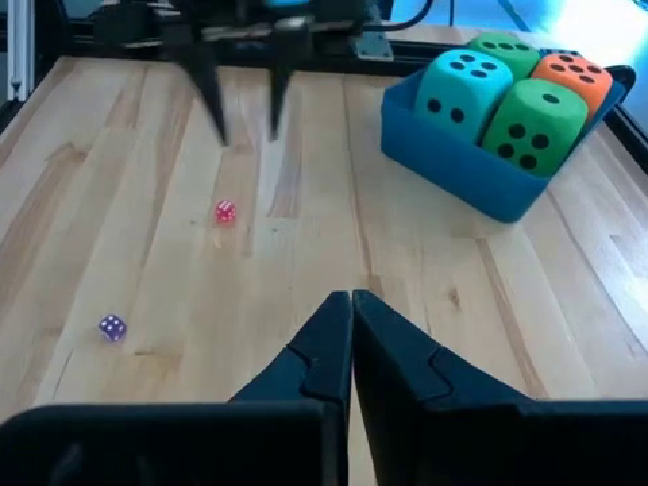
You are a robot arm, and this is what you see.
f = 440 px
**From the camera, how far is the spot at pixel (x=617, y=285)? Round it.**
Seen from the camera, the spot at pixel (x=617, y=285) lies at a depth of 40 centimeters.

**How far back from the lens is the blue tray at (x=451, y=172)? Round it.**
Measured from the camera, the blue tray at (x=451, y=172) is 44 centimeters away.

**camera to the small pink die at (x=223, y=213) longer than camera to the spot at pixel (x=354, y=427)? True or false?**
true

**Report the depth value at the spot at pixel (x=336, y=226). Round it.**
Relative to the camera, the spot at pixel (x=336, y=226) sits at a depth of 41 centimeters.

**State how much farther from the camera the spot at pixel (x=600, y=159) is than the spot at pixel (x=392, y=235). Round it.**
Taking the spot at pixel (x=392, y=235) as the reference, the spot at pixel (x=600, y=159) is farther away by 11 centimeters.

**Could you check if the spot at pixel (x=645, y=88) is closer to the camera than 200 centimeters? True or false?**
false

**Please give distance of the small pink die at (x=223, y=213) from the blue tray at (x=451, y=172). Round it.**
A string stretched from the small pink die at (x=223, y=213) to the blue tray at (x=451, y=172) would measure 23 centimeters.

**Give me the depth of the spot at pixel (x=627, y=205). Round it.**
Seen from the camera, the spot at pixel (x=627, y=205) lies at a depth of 47 centimeters.

